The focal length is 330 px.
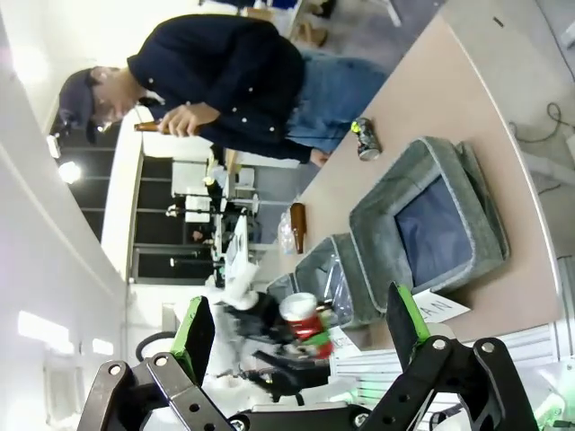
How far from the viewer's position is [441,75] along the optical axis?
1.700ft

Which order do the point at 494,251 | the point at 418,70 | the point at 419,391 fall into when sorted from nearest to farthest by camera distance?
the point at 419,391
the point at 494,251
the point at 418,70

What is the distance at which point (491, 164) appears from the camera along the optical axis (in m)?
0.424

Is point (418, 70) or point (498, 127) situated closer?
point (498, 127)

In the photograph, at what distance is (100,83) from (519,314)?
3.861 feet

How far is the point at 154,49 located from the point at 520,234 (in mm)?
988

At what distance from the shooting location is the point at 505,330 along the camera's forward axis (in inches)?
15.09

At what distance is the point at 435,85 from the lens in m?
0.541

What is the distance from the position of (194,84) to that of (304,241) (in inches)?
27.19

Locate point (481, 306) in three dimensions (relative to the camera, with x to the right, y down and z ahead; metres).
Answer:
(0.313, 0.128, 0.441)

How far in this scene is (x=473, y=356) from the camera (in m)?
0.088

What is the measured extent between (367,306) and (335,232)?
409 millimetres

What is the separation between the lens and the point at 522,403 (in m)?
0.061

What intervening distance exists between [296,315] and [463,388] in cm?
34.3

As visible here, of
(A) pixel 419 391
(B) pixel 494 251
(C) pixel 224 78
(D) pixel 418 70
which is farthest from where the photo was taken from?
(C) pixel 224 78

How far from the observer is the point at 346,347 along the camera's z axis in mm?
806

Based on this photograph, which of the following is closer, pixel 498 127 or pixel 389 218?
pixel 498 127

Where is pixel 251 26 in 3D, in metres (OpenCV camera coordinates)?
(-0.088, -0.563, 0.809)

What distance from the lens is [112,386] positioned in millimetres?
82

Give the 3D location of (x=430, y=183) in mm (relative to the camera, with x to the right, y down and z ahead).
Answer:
(268, -75, 548)

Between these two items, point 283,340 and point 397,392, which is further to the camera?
point 283,340

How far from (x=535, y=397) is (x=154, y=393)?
1.699 ft

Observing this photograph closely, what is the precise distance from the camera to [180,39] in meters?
0.797
